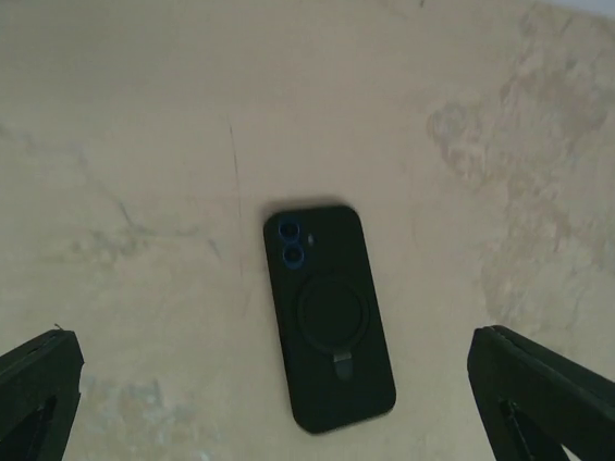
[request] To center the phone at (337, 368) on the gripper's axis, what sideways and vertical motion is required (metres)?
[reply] right 0.044 meters; down 0.153 meters
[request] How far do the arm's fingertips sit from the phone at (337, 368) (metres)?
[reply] 0.211 meters
